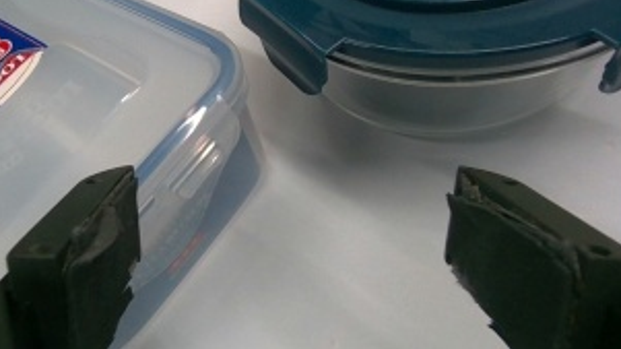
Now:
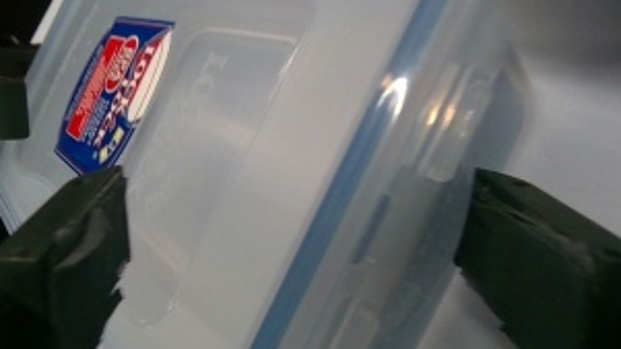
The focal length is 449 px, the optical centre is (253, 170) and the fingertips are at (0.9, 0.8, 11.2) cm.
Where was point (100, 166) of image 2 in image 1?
out of view
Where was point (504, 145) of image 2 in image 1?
[242, 191]
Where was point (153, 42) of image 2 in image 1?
[25, 53]
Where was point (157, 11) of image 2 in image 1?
[33, 30]
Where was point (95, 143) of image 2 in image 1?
out of view
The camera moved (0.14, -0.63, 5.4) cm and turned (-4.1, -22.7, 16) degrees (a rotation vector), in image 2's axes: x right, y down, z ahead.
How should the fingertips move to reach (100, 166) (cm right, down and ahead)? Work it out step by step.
In image 1: out of view, so can't triangulate
Estimated depth ≈ 12.9 cm
Right of the camera = (x - centre x) × depth / focal length = (100 - 253) × 12.9 / 449 = -4.4 cm
Down from the camera = (y - centre y) × depth / focal length = (166 - 170) × 12.9 / 449 = -0.1 cm
Offset = (right, down, depth) - fingertips = (-4.4, -0.1, 12.9) - (0.9, 0.8, 11.2) = (-5.3, -0.9, 1.7) cm
Would the fingertips close on that exact spot? no
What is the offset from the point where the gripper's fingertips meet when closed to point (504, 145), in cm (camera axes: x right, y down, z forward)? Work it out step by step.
In image 1: (242, 191)
Lens distortion: small
Without the rotation = (242, 191) rotated by (4.1, 22.7, -16) degrees = (428, 135)
Shift in x = 428 - 504 = -76 px
Pixels from centre = 428 - 253 = 175 px
Depth = (focal length × move right - pixels from centre × move ahead) / shift = (449 × 0.14 - 175 × 5.4) / (-76) = (62.86 - 945) / (-76) = -882.14 / (-76) = 11.6 cm
Right of the camera = (x - centre x) × depth / focal length = (504 - 253) × 11.6 / 449 = 6.5 cm
Down from the camera = (y - centre y) × depth / focal length = (145 - 170) × 11.6 / 449 = -0.6 cm
Offset = (right, down, depth) - fingertips = (6.5, -0.6, 11.6) - (0.9, 0.8, 11.2) = (5.6, -1.4, 0.4) cm
Would the fingertips close on that exact spot? no
